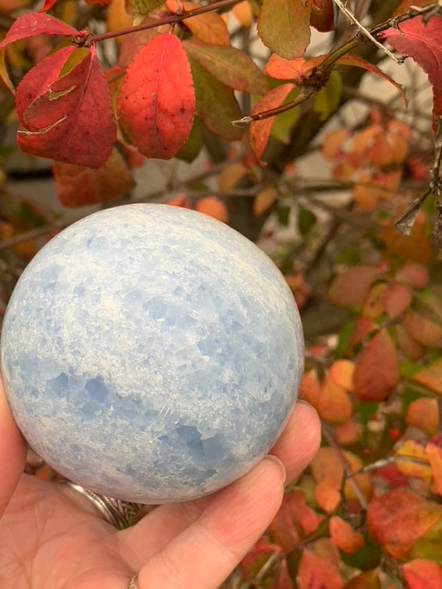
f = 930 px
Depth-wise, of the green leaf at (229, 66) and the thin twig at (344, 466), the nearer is the green leaf.
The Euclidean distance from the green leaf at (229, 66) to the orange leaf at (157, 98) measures 2.8 cm.
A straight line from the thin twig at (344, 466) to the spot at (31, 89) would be 17.8 cm long.
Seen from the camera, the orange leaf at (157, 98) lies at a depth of 28.4 cm.
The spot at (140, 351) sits 27.3 cm from the camera.
